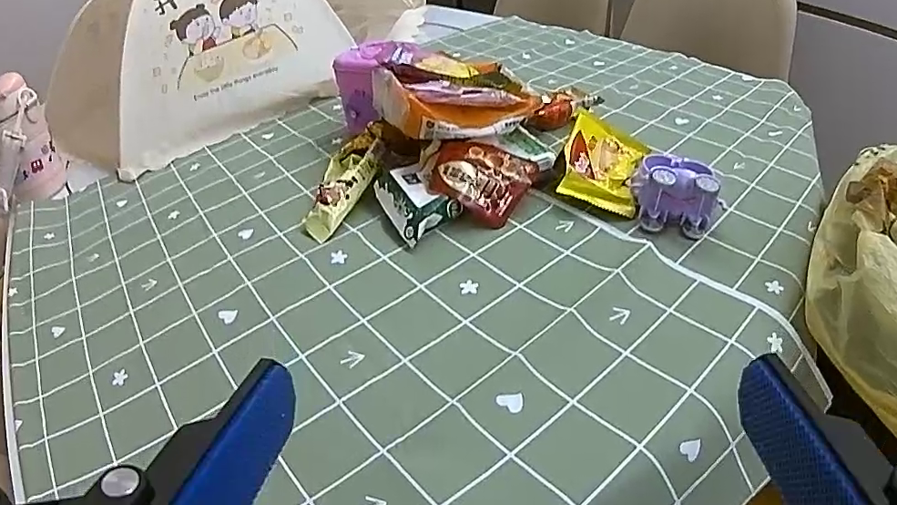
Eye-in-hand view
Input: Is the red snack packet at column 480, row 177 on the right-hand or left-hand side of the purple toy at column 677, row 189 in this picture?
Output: left
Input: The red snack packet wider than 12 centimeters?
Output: no
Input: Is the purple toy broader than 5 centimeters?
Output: yes
